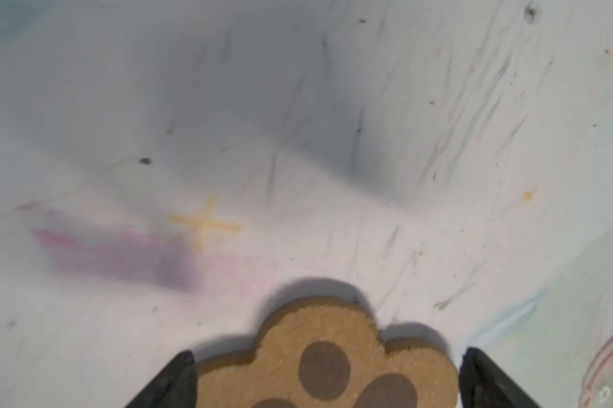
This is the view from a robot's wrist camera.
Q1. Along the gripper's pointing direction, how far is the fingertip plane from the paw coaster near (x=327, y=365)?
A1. Roughly 1.9 centimeters

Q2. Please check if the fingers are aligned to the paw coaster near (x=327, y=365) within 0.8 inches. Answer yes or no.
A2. No

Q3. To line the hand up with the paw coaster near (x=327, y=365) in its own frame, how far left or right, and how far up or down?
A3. Left by 0.1 centimeters, then down by 3.5 centimeters

